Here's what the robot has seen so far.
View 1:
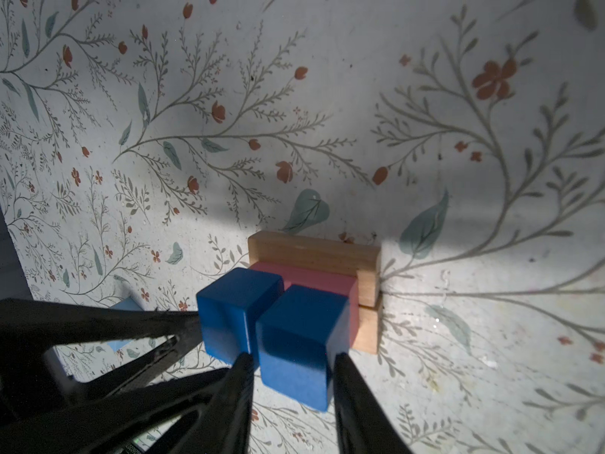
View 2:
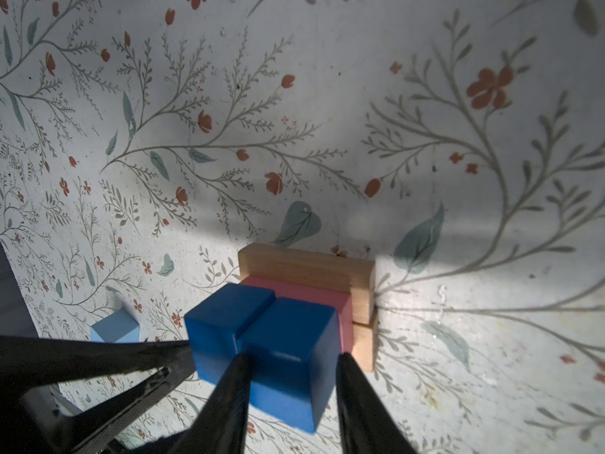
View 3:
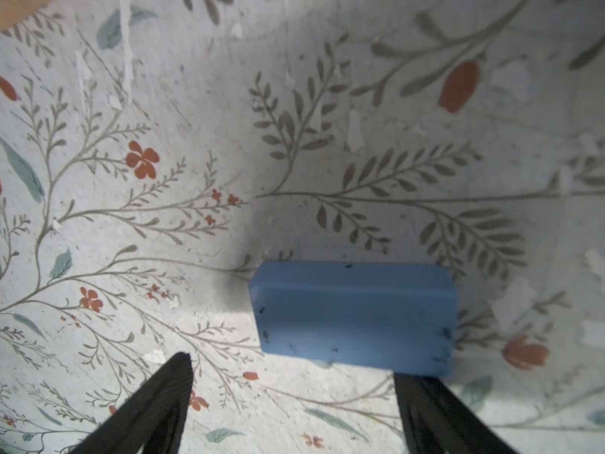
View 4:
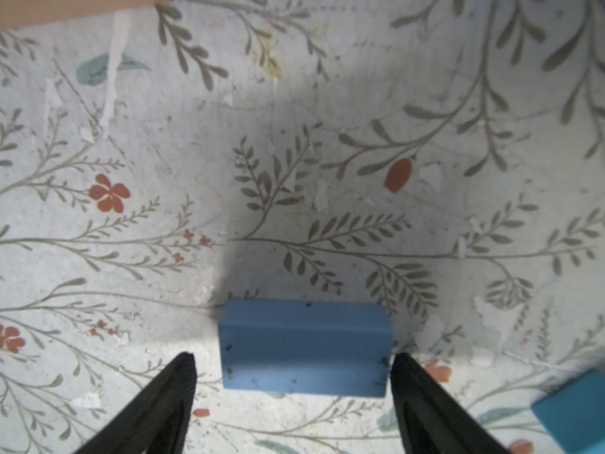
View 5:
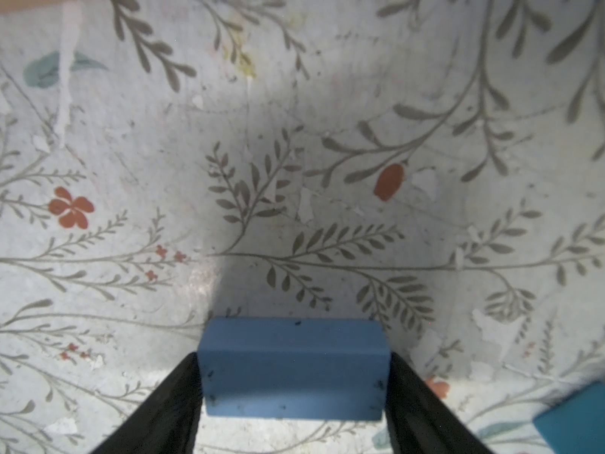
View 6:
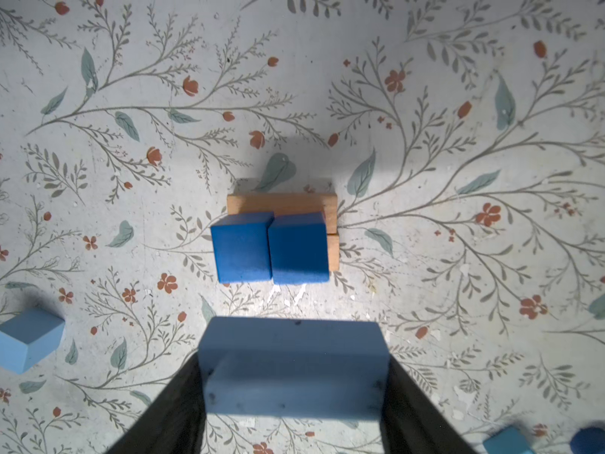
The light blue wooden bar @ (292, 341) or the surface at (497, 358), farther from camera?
the surface at (497, 358)
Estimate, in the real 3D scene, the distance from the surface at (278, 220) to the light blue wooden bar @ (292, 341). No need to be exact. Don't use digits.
seventy-two millimetres
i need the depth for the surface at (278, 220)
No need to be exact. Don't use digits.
one hundred forty-four millimetres
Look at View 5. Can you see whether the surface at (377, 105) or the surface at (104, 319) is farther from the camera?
the surface at (104, 319)
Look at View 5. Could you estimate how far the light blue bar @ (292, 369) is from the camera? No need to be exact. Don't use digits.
eighty-two millimetres
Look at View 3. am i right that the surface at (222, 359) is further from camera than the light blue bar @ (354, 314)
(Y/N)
Y
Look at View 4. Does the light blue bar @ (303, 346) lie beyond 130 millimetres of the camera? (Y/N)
N
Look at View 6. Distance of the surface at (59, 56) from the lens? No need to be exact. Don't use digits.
one hundred sixty-nine millimetres
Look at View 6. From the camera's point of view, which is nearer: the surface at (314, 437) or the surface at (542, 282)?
the surface at (542, 282)
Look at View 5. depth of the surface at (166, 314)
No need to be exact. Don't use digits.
ninety-three millimetres
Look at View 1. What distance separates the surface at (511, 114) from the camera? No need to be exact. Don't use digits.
ninety-five millimetres
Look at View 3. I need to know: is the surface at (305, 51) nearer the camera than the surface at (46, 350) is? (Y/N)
Y
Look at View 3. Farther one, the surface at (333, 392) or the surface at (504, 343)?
the surface at (333, 392)
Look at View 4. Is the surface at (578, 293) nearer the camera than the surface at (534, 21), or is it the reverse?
the surface at (534, 21)
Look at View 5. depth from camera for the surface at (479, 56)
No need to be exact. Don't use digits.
sixty-seven millimetres
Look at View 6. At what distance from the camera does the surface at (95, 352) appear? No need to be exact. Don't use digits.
two hundred twenty-three millimetres
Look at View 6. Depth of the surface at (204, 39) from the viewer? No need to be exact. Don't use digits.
one hundred sixty-three millimetres
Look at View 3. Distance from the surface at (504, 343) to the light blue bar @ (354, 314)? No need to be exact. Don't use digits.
fifty-one millimetres
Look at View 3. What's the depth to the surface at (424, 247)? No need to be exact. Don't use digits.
eighty millimetres
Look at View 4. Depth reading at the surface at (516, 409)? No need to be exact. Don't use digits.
one hundred thirteen millimetres
